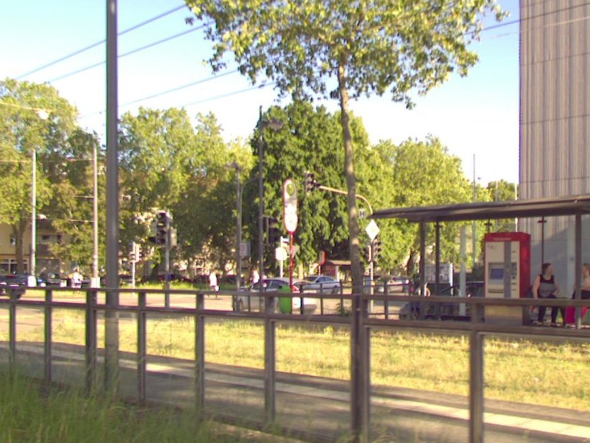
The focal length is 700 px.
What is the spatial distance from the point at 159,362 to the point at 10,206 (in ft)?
220

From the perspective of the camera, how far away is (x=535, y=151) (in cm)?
3639

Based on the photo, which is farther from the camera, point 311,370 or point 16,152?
point 16,152

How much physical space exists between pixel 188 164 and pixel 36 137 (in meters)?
15.3

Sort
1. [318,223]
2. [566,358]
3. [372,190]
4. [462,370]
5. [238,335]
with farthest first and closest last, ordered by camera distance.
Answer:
[372,190] > [318,223] > [238,335] > [566,358] > [462,370]

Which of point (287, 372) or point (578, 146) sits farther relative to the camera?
point (578, 146)

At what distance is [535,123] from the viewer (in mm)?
36523

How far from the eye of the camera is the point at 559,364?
10820mm

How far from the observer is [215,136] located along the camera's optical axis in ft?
250

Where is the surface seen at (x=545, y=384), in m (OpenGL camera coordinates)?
(3.13, -1.97, -8.56)

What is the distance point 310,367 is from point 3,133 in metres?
69.8

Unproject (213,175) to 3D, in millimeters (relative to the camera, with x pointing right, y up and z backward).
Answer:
(-7851, 4304, -69359)

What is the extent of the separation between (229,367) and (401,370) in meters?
2.60

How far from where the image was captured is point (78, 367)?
330 inches

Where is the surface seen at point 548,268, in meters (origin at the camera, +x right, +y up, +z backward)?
(5.29, -0.96, -14.41)

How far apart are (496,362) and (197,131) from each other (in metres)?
68.5

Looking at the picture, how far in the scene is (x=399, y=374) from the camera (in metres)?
9.69

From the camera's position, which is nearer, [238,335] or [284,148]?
[238,335]

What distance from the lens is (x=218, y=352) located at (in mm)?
12609

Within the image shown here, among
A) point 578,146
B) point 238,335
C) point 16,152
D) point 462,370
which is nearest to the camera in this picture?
point 462,370

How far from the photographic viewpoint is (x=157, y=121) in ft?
245

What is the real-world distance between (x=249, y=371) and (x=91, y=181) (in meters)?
55.5

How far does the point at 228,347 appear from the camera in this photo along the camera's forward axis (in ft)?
44.0
